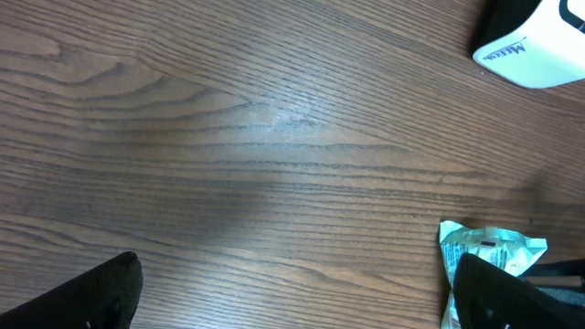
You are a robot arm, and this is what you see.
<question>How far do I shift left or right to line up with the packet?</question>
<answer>right by 19 cm</answer>
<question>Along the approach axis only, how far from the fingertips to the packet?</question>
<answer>roughly 13 cm</answer>
